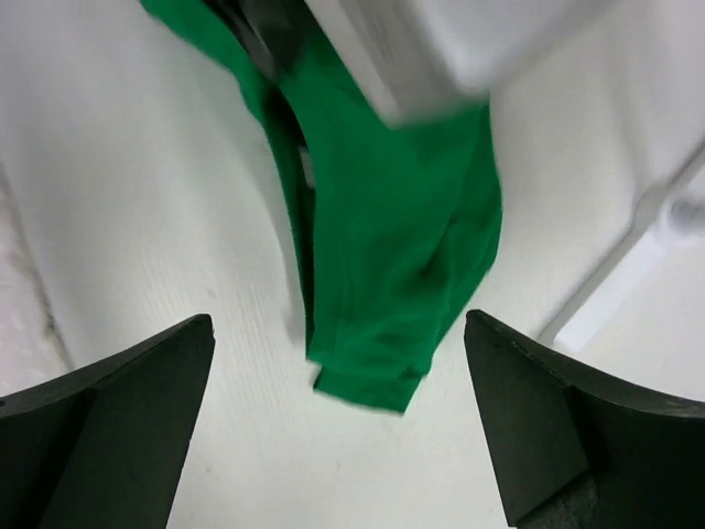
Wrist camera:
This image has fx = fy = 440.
pixel 682,98 z distance from camera = 0.423 m
pixel 115,220 z distance from camera = 0.334 m
pixel 13,330 z distance from camera = 0.326 m
pixel 231,135 z distance from camera = 0.345 m
pixel 248,392 z distance from camera = 0.369 m
pixel 353,384 z distance from camera = 0.374 m
camera-to-pixel 473,121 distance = 0.343 m
pixel 248,392 to pixel 473,121 straight line = 0.289 m
